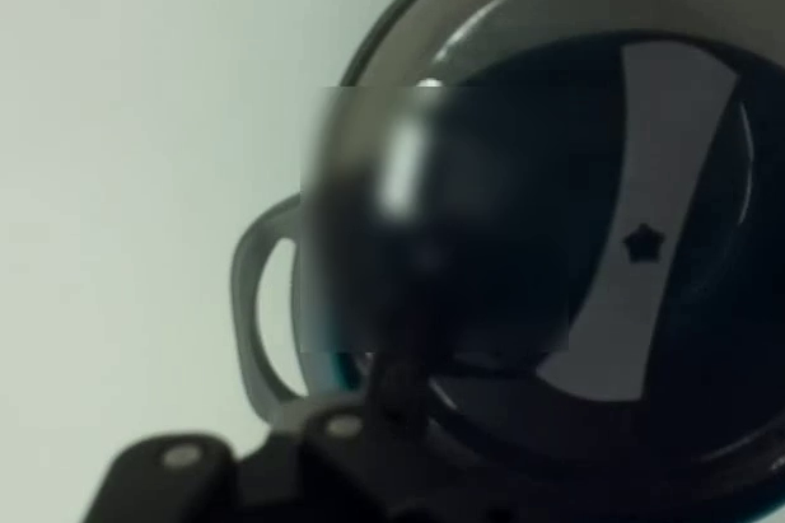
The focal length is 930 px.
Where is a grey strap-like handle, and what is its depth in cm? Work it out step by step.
Pixel: (666, 149)
Edges: (591, 398), (685, 44)
Span in pixels = sqrt((685 - 591)^2 + (398 - 44)^2) = 366 px
Actual span: about 6.4 cm
Distance = focal length * actual span / span in pixels = 930 * 6.4 / 366 = 16.3 cm
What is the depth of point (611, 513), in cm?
17.8
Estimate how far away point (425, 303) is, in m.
0.16
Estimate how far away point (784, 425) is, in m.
0.17
